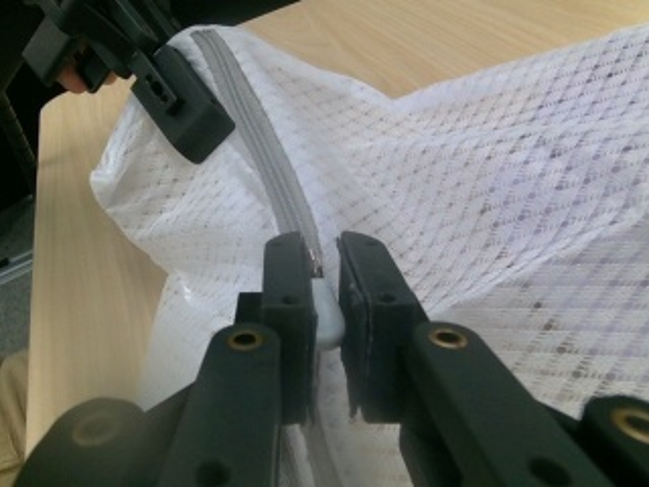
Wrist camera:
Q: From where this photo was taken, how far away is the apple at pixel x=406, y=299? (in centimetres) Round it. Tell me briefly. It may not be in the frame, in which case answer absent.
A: absent
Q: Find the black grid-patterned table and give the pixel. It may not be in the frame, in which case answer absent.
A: absent
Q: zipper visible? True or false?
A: true
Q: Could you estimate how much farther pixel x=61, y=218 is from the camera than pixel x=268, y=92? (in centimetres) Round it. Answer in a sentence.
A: The depth of pixel x=61, y=218 minus the depth of pixel x=268, y=92 comes out to 11 centimeters.
